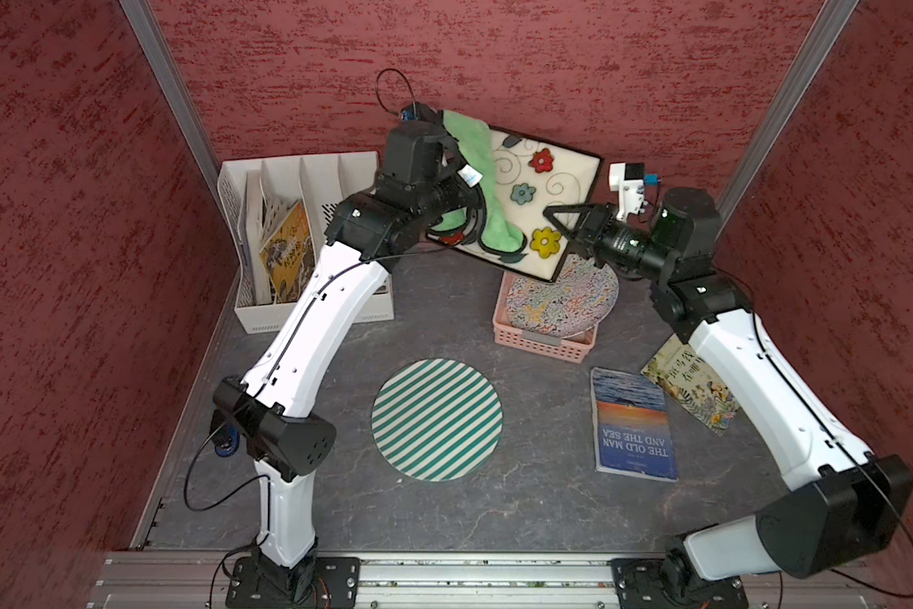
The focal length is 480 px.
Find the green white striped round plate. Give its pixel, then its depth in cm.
(434, 420), 92.9 cm
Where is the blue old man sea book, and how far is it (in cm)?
(631, 410), 93.6 cm
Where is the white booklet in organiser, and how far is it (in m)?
(253, 215), 0.948 m
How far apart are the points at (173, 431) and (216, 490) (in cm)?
20.1
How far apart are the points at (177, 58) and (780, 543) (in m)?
1.17
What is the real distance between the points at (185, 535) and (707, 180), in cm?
128.2
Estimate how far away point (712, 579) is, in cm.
62.2
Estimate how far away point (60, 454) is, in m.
0.68
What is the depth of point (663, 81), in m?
0.93
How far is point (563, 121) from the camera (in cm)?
99.0
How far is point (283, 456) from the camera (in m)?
0.47
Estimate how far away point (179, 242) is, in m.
0.97
